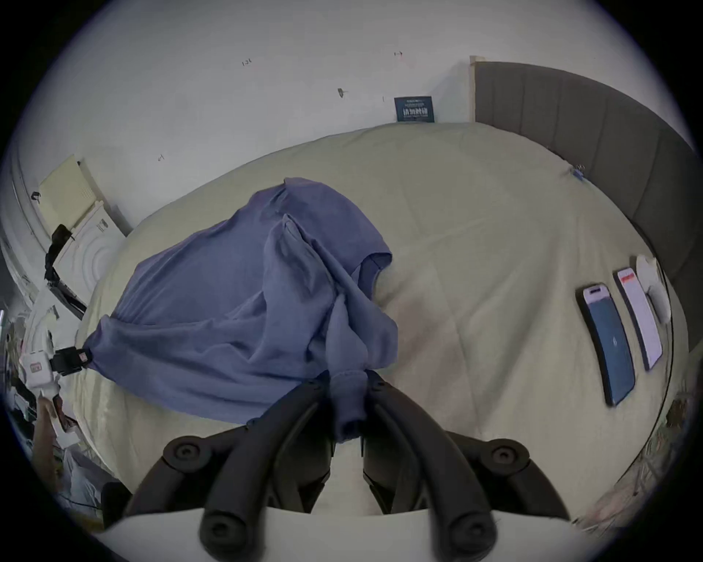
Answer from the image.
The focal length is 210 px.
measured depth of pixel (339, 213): 0.204 metres
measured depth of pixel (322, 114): 0.697 metres
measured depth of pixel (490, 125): 0.537 metres
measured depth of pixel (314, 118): 0.707 metres
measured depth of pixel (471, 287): 0.186 metres
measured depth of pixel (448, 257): 0.213 metres
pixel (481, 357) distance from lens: 0.145 metres
